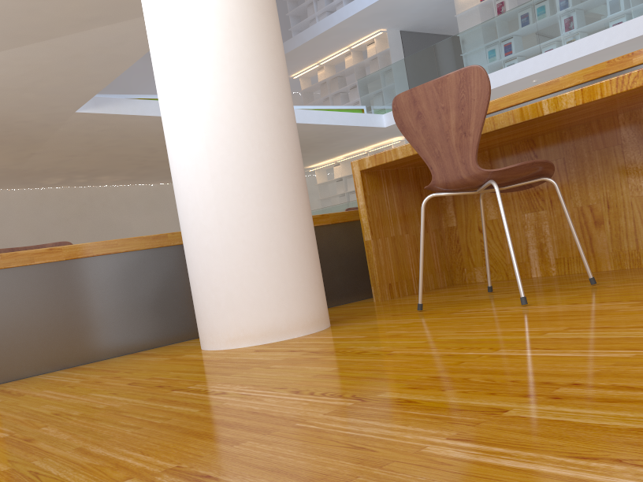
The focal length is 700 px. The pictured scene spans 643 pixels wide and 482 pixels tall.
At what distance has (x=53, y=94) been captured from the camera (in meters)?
8.22

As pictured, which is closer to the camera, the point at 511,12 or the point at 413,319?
the point at 413,319

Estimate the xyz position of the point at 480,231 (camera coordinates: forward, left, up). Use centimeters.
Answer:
(302, -69, 4)

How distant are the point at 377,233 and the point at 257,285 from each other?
3.17ft

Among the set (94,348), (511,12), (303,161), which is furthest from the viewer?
(303,161)

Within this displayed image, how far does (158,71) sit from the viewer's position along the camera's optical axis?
7.22 ft

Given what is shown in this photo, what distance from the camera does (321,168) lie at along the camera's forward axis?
49.6 ft

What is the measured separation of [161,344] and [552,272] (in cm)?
154

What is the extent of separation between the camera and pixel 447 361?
130 cm

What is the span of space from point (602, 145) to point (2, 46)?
5912 millimetres

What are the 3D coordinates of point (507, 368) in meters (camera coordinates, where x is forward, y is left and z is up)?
(1.15, -0.31, -0.21)

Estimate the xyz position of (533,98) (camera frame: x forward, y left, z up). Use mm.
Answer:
(2782, -845, 569)

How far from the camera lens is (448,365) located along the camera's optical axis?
126cm

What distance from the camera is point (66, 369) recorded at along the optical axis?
232 cm

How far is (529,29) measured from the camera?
946 centimetres

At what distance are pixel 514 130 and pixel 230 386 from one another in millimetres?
1487

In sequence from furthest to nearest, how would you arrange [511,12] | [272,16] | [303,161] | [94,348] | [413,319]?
[303,161] > [511,12] > [94,348] > [272,16] > [413,319]

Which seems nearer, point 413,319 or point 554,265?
point 413,319

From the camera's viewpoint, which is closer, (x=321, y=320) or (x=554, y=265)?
(x=321, y=320)

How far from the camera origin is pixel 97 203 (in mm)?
13663

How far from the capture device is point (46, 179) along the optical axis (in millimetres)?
12482

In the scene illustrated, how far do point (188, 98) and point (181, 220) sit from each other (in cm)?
38

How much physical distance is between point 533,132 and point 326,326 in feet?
3.57
